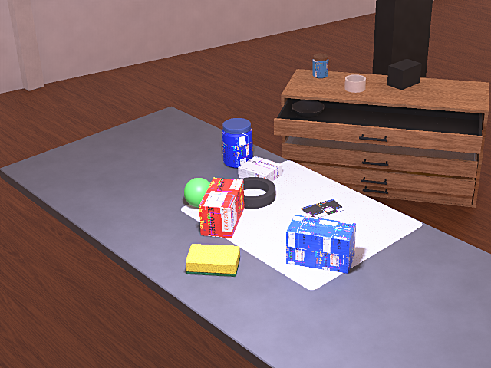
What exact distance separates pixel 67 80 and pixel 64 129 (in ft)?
2.401

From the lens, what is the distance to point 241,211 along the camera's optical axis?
1.718 m

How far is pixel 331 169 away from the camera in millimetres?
3413

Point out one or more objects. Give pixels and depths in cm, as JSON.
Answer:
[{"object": "jar", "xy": [237, 142], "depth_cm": 187.9}, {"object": "box", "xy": [222, 208], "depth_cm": 161.2}]

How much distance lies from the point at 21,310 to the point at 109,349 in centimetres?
42.8

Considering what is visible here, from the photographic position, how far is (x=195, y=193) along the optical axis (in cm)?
172.0

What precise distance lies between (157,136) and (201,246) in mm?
606

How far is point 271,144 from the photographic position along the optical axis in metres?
4.020

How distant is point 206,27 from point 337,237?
3974mm

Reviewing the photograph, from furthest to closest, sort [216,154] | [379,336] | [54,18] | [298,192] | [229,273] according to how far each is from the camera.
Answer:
1. [54,18]
2. [216,154]
3. [298,192]
4. [229,273]
5. [379,336]

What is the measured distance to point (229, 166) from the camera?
6.327 feet

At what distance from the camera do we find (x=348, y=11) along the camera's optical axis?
19.065ft

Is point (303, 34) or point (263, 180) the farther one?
point (303, 34)

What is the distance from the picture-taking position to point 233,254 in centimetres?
154.1

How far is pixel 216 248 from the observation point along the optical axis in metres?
1.562

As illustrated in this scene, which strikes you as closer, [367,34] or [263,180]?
[263,180]

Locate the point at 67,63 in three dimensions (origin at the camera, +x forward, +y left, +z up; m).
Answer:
(4.882, 1.118, 0.760)

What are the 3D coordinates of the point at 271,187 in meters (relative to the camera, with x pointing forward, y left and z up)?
(1.782, -0.059, -0.008)
